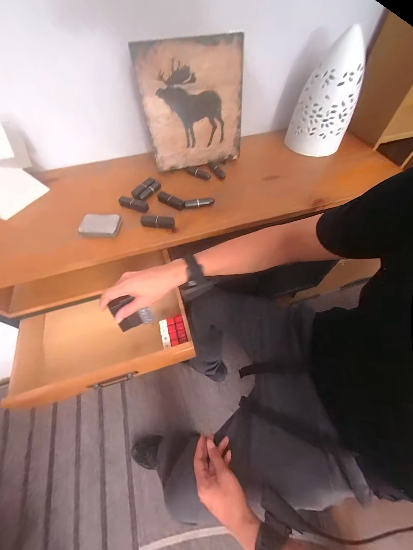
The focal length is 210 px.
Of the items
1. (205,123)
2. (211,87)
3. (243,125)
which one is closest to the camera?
(211,87)

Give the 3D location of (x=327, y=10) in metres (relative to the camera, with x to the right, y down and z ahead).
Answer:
(0.262, -0.573, 0.451)

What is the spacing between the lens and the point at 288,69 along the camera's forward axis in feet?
1.939

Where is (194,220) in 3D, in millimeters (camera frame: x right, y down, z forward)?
(-29, -131, 503)

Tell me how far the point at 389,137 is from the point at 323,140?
0.276 m

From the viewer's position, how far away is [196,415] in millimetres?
1004

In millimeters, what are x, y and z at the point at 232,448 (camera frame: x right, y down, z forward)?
(56, 375, 451)

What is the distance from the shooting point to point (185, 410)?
101.8 cm

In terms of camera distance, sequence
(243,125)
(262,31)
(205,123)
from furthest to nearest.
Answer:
(243,125), (205,123), (262,31)

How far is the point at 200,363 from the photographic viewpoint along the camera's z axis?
0.954m

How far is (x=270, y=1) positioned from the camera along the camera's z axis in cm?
29.5

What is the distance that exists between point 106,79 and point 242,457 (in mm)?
1094

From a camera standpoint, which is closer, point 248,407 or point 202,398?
point 248,407

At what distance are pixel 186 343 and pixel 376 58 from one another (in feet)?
2.848

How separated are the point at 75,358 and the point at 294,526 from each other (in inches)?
25.48

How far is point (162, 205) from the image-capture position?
535 mm

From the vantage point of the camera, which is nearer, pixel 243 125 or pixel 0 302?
pixel 0 302

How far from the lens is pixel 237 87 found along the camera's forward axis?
536 mm

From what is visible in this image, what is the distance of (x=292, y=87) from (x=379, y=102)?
268 millimetres

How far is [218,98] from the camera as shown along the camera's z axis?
54.0 centimetres

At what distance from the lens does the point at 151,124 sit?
1.738 ft

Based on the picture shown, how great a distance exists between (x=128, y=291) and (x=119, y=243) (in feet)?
0.471
